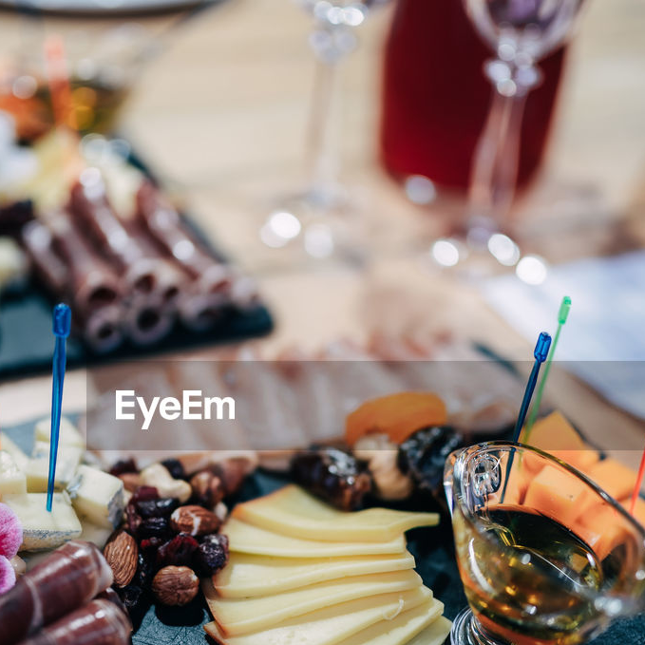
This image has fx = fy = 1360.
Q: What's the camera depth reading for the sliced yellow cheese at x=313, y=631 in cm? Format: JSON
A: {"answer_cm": 42}
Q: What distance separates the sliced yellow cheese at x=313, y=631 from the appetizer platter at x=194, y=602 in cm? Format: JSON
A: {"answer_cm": 4}
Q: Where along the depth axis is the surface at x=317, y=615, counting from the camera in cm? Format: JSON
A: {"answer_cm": 43}
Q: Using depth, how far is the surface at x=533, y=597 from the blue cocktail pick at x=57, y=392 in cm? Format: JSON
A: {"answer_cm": 16}
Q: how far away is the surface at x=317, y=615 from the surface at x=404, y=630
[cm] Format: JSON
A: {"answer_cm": 3}
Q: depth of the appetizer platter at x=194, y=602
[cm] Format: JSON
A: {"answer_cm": 44}
